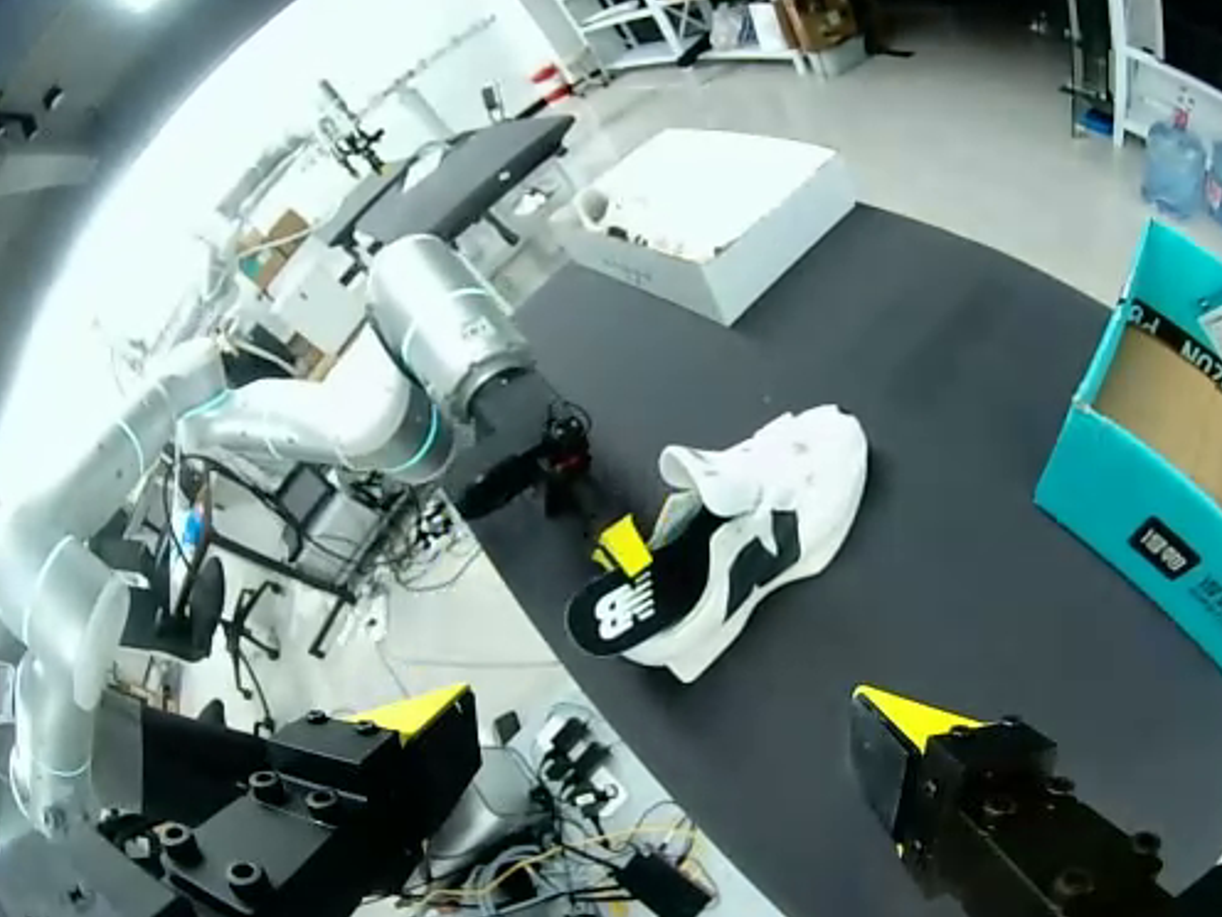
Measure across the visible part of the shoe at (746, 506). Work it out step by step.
Physical size ≈ 25.6 cm
Opposite edges: (652, 665), (803, 413)
Size in pixels = sqrt((803 - 652)^2 + (665 - 413)^2) = 294 px
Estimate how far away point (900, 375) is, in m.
0.49
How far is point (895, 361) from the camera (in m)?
0.50
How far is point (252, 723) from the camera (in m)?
1.95
